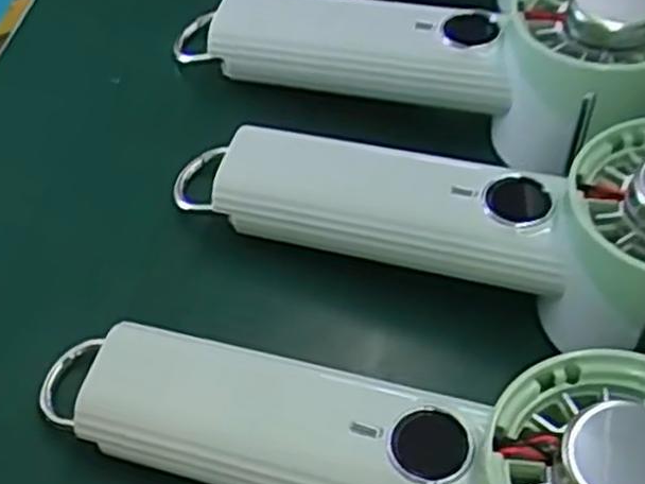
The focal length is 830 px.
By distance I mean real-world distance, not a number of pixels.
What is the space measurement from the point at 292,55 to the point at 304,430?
16.1 cm

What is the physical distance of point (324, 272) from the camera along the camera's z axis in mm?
301

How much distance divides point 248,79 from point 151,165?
0.060m

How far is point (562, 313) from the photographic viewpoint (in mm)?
273

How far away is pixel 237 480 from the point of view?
0.231 meters

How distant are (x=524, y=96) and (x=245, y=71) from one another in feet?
0.366

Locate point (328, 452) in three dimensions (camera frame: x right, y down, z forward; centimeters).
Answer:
(0.2, 5.7, 22.4)

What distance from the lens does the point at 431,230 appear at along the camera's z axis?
0.273 metres

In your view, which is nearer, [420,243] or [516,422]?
[516,422]

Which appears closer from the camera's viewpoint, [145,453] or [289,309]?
[145,453]

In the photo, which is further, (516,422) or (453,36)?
(453,36)

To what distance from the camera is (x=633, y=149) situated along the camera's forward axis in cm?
26.9

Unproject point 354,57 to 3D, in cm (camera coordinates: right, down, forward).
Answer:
(1.2, -7.0, 32.3)

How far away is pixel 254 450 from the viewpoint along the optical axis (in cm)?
22.5

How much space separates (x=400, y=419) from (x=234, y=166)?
11.3 centimetres

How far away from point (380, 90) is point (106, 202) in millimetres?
117

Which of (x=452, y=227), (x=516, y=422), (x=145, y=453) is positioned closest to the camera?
(x=516, y=422)

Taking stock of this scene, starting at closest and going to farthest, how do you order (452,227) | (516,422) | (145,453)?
(516,422), (145,453), (452,227)

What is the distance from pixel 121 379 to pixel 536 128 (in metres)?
0.171

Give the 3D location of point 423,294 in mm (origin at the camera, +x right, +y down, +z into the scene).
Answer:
(35, 18, 294)

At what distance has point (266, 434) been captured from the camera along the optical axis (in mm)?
228

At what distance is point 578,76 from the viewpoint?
0.931ft

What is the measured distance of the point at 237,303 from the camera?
0.316m
